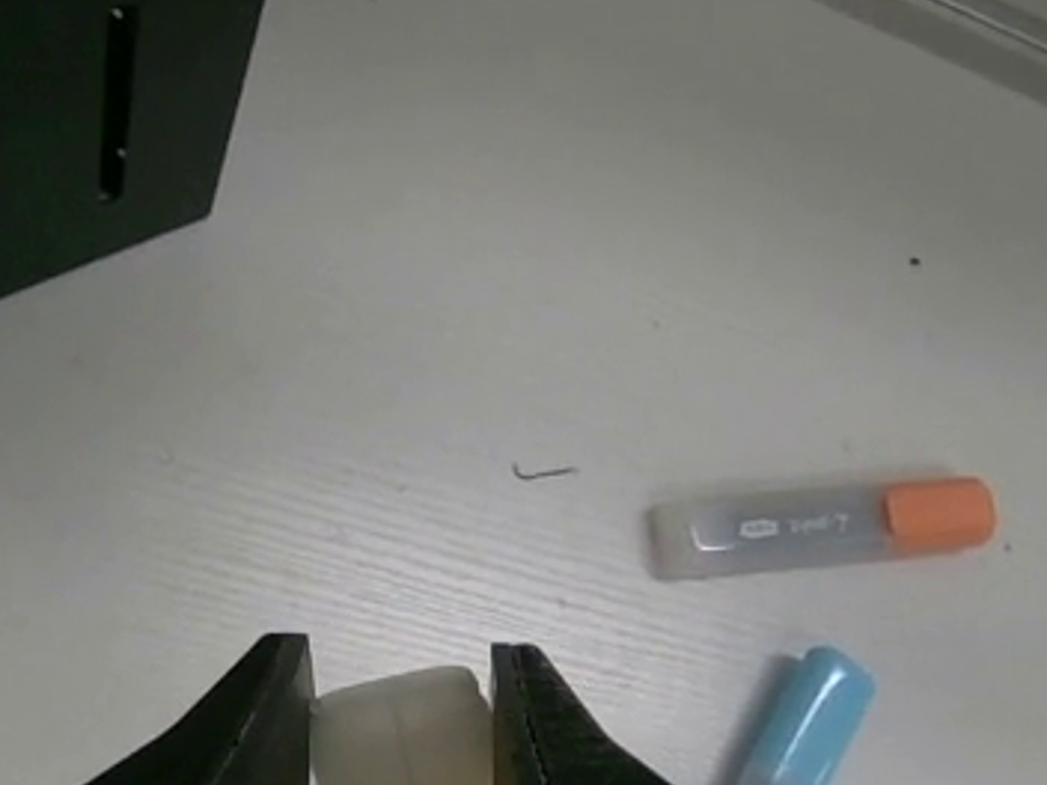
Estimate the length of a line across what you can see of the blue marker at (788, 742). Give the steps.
Real span ≈ 2.4 cm
Endpoints: (759, 727), (835, 767)
Span in pixels = √((835 - 759)² + (767 - 727)²) = 86 px
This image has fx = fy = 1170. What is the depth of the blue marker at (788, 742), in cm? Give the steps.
Distance from the camera = focal length × real span / span in pixels = 1170 × 2.4 / 86 = 32.7 cm
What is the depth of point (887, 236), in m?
0.40
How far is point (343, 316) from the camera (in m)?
0.34
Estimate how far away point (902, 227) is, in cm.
40.4
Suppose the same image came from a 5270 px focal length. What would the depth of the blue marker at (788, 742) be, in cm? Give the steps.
Distance from the camera = focal length × real span / span in pixels = 5270 × 2.4 / 86 = 147.1 cm
